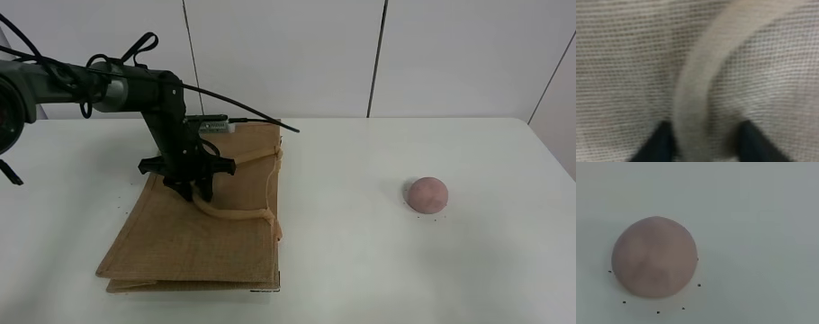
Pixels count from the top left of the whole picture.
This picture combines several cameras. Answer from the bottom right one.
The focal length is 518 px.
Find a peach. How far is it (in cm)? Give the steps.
Position in the image: (655, 257)
Endpoints: (625, 288), (685, 228)
Size in pixels = √((685 − 625)² + (288 − 228)²) = 85 px
Physical size ≈ 7.4 cm
Distance = focal length × physical size ÷ size in pixels = 518 × 7.4 ÷ 85 = 45.1 cm
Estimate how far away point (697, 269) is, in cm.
47.8
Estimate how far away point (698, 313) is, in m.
0.445
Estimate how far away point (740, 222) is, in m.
0.521
